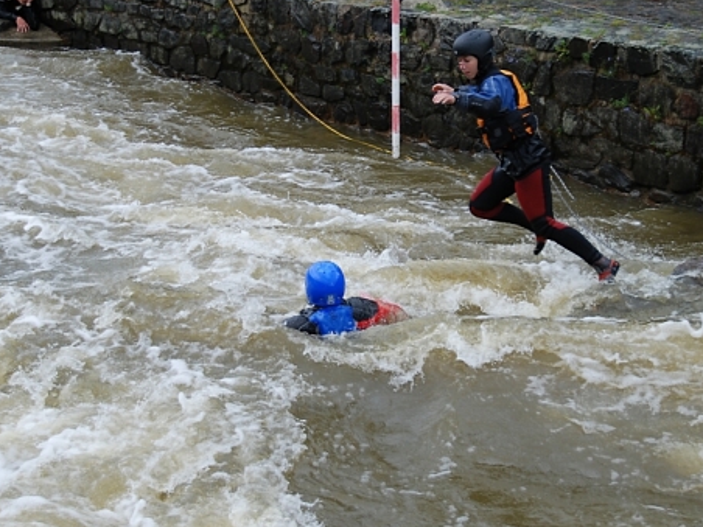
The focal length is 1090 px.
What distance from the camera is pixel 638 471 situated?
442 cm

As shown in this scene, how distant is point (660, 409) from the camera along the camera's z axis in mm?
4853

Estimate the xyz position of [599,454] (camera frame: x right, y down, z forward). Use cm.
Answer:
(104, 80, 456)

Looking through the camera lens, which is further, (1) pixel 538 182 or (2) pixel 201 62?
(2) pixel 201 62

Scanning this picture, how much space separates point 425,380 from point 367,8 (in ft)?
18.4

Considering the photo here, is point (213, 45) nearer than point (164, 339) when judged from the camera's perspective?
No

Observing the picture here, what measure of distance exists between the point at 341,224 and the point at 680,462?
3.74 metres

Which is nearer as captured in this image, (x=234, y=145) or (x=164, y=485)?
(x=164, y=485)

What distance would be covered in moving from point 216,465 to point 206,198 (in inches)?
160

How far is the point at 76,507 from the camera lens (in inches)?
170

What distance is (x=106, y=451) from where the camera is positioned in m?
4.70

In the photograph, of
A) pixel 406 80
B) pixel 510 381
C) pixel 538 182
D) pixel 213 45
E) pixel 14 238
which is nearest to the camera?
pixel 510 381

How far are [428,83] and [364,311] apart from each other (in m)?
4.30

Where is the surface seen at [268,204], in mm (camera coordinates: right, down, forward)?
(-623, -443, 8179)

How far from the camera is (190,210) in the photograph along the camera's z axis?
8035 millimetres

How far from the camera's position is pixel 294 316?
5.88 m

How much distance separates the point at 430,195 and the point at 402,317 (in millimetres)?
2715

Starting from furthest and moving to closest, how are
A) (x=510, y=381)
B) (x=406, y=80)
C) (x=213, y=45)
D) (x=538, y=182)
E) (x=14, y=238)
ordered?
1. (x=213, y=45)
2. (x=406, y=80)
3. (x=14, y=238)
4. (x=538, y=182)
5. (x=510, y=381)

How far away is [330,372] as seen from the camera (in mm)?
5441

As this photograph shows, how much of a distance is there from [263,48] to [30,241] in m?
4.54

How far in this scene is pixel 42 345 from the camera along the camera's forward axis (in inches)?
229

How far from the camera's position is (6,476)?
4520mm

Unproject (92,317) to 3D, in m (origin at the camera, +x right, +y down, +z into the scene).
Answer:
(-1.45, 0.30, 6.17)
